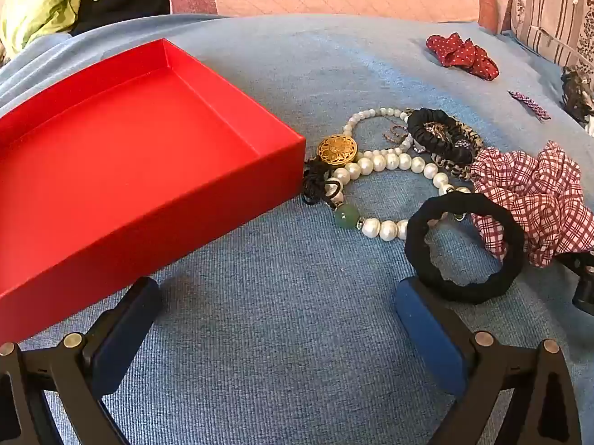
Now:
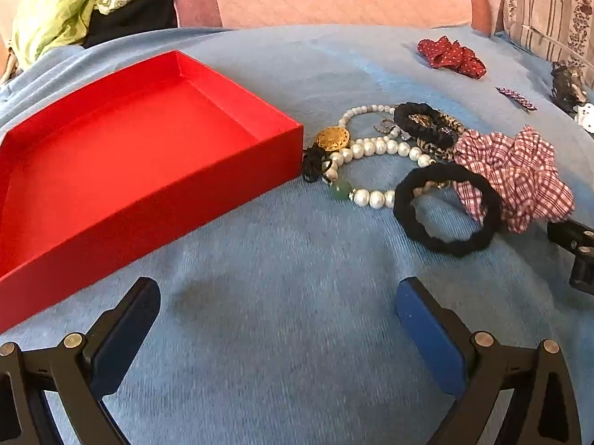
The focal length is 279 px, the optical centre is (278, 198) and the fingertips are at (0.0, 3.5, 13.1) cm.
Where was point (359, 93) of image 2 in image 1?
[365, 92]
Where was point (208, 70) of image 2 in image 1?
[198, 64]
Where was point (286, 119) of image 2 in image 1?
[286, 130]
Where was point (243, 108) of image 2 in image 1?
[238, 113]
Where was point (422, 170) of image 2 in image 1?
[439, 199]
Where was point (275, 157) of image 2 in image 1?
[274, 174]
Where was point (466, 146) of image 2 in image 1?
[486, 169]
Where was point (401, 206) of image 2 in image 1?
[414, 242]
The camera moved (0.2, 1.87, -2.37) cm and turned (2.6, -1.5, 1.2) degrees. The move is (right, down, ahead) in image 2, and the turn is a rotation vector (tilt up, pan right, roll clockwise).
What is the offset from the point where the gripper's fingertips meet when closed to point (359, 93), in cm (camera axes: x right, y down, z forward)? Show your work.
Match in image 1: (365, 92)
Lens distortion: noticeable, but triangulation still works here
Corrected for the turn = (365, 92) rotated by (-2.6, 1.5, -1.2) degrees = (370, 104)
Shift in x = 370 - 359 = 11 px
Pixels from centre = 370 - 278 = 92 px
Depth = (focal length · move right - pixels from centre · move ahead) / shift = (279 · 0.2 - 92 · (-2.37)) / 11 = (55.8 - (-218.04)) / 11 = 273.84 / 11 = 24.9 cm
Right of the camera ≈ 7.8 cm
Down from the camera ≈ -10.2 cm
From the fingertips = (right, down, depth) - fingertips = (7.8, -10.2, 24.9) - (0.0, 3.5, 13.1) = (7.8, -13.7, 11.8) cm
Would the fingertips close on that exact spot? no
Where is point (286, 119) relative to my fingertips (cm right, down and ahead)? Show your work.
Match in image 1: (286, 130)
Lens distortion: small
Corrected for the turn = (286, 130) rotated by (-2.6, 1.5, -1.2) degrees = (292, 143)
Shift in y = 143 - 119 = 24 px
Pixels from centre = 143 - 198 = -55 px
Depth = (focal length · move down - pixels from centre · move ahead) / shift = (279 · 1.87 - (-55) · (-2.37)) / 24 = (521.73 - 130.35) / 24 = 391.38 / 24 = 16.3 cm
Right of the camera ≈ 0.4 cm
Down from the camera ≈ -4.8 cm
From the fingertips = (right, down, depth) - fingertips = (0.4, -4.8, 16.3) - (0.0, 3.5, 13.1) = (0.4, -8.3, 3.2) cm
Would the fingertips close on that exact spot? no
